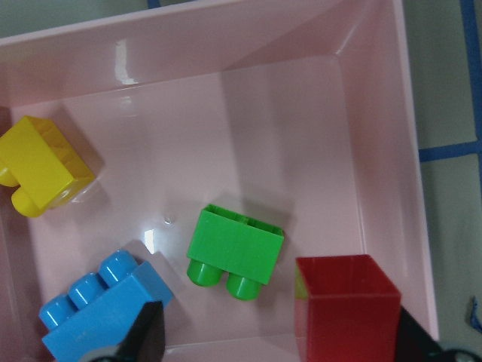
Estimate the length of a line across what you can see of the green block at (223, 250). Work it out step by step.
Actual size ≈ 6.4 cm
Edges: (191, 240), (274, 268)
Size in the image = √((274 - 191)² + (268 - 240)²) = 88 px
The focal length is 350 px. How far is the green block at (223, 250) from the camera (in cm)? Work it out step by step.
Distance from the camera = focal length × actual size / size in the image = 350 × 6.4 / 88 = 25.5 cm
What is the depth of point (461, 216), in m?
0.276
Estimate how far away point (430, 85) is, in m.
0.272
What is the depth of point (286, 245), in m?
0.286
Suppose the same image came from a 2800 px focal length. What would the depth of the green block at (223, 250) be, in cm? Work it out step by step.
Distance from the camera = focal length × actual size / size in the image = 2800 × 6.4 / 88 = 203.6 cm
